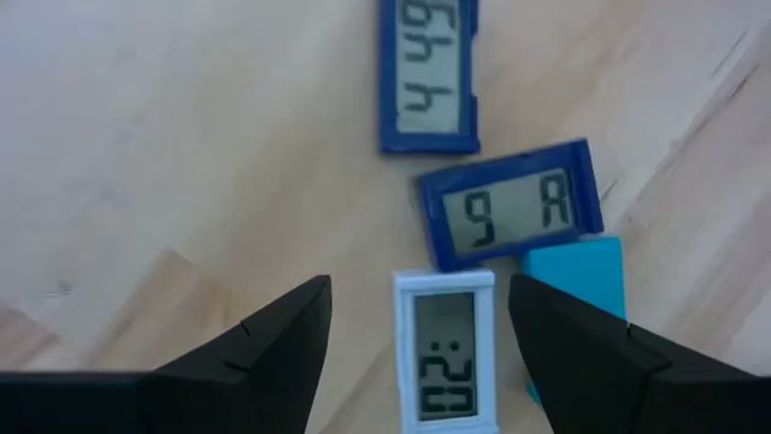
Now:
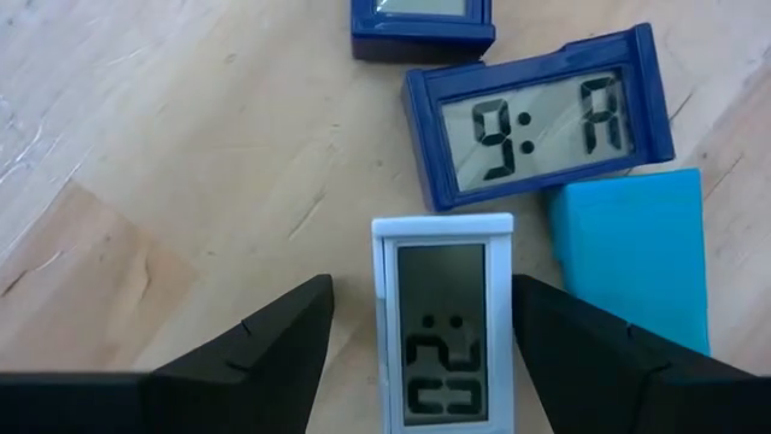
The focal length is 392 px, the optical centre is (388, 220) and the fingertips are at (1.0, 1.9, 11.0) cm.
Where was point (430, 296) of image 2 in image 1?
[436, 329]
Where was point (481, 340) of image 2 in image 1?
[471, 359]
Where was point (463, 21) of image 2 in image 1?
[457, 137]
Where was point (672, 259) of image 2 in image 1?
[603, 299]
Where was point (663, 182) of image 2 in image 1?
[595, 247]
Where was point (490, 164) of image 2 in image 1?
[477, 236]
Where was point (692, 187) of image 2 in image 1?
[615, 251]
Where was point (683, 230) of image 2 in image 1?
[610, 279]
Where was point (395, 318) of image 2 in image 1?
[412, 345]
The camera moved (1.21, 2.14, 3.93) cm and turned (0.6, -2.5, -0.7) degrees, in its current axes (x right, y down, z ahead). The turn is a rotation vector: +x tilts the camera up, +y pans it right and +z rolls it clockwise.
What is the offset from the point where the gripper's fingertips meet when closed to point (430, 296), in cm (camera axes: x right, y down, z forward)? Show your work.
In image 1: (436, 329)
Lens distortion: small
With the camera's turn undone = (436, 329) rotated by (-0.6, 2.5, 0.7) degrees = (452, 335)
Parallax in y = 335 - 296 = 39 px
Pixels from centre = 335 - 220 = 115 px
Depth = (focal length · move down - pixels from centre · move ahead) / parallax = (392 · 2.14 - 115 · 3.93) / 39 = (838.88 - 451.95) / 39 = 386.93 / 39 = 9.9 cm
Right of the camera = (x - centre x) · depth / focal length = (430 - 388) · 9.9 / 392 = 1.1 cm
Down from the camera = (y - centre y) · depth / focal length = (296 - 220) · 9.9 / 392 = 1.9 cm
Offset = (right, down, depth) - fingertips = (1.1, 1.9, 9.9) - (1.0, 1.9, 11.0) = (0.1, 0.0, -1.1) cm
Between the fingers? yes
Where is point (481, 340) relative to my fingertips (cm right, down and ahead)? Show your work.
In image 1: (471, 359)
Lens distortion: small
With the camera's turn undone = (471, 359) rotated by (-0.6, 2.5, 0.7) degrees = (488, 366)
Parallax in y = 366 - 340 = 26 px
Pixels from centre = 366 - 220 = 146 px
Depth = (focal length · move down - pixels from centre · move ahead) / parallax = (392 · 2.14 - 146 · 3.93) / 26 = (838.88 - 573.78) / 26 = 265.1 / 26 = 10.2 cm
Right of the camera = (x - centre x) · depth / focal length = (481 - 388) · 10.2 / 392 = 2.4 cm
Down from the camera = (y - centre y) · depth / focal length = (340 - 220) · 10.2 / 392 = 3.1 cm
Offset = (right, down, depth) - fingertips = (2.4, 3.1, 10.2) - (1.0, 1.9, 11.0) = (1.4, 1.2, -0.8) cm
Between the fingers? yes
